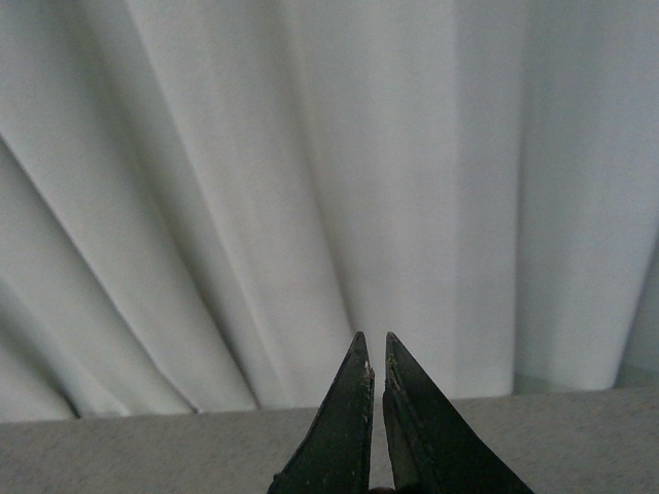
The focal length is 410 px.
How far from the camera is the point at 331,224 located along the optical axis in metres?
0.37

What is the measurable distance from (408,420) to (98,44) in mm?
325

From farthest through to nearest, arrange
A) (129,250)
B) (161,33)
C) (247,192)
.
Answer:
(129,250), (247,192), (161,33)

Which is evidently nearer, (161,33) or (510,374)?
(161,33)

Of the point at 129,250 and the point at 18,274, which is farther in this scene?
the point at 18,274

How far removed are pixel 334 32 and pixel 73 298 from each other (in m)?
0.35

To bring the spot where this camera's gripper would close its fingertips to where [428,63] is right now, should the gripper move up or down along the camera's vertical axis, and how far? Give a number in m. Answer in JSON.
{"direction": "up", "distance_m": 0.142}

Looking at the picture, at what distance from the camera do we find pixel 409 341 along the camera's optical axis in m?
0.43

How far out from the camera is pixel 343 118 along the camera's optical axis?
306 millimetres

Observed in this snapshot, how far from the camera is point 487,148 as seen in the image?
0.29 m

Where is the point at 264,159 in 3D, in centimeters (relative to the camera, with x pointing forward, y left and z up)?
(29.5, 4.7, 6.7)

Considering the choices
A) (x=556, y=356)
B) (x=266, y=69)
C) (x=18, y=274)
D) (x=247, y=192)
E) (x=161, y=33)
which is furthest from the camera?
(x=556, y=356)

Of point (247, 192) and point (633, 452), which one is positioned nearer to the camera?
point (247, 192)

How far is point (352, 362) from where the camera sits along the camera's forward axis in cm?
8.6

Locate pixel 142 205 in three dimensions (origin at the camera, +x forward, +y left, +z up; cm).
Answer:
(34.5, 15.8, 4.0)

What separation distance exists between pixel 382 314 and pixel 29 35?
0.36 m

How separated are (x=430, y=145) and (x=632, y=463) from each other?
0.36 metres

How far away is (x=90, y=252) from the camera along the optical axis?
348 millimetres

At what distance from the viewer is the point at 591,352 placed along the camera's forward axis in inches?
16.82

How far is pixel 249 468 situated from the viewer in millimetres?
457

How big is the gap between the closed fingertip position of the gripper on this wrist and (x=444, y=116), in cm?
21.7

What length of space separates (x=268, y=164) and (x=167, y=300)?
0.18 m

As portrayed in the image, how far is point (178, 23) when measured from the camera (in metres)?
0.24

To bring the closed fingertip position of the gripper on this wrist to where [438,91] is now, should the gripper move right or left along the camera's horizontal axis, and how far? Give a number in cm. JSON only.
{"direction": "right", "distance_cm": 6.2}

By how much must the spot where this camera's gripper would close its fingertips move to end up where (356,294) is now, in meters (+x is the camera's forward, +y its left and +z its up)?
(0.318, -0.019, -0.021)

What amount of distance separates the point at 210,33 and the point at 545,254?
34.2 cm

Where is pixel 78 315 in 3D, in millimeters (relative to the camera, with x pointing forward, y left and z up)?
(422, 260, -66)
